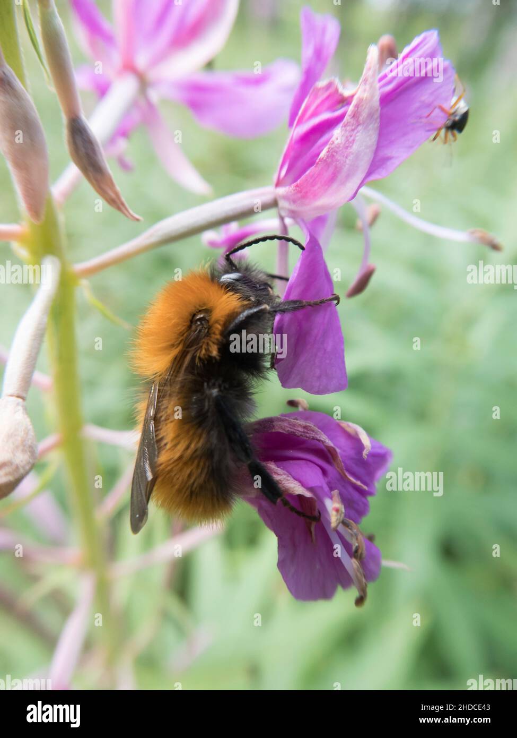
How broad is the bumblebee at (205, 391)? (in centimetres)

0.6

What depth does the camera see the bumblebee at (205, 391) at? (in centimetres)

5.0

Give me the longest visible dimension of the bumblebee at (205, 391). (in centimetres)

1.4

Give me a length estimate for the curved stem at (184, 226). (in centimetres)

1.1

distance camera the willowherb flower at (341, 176)
(in centimetres)

4.8

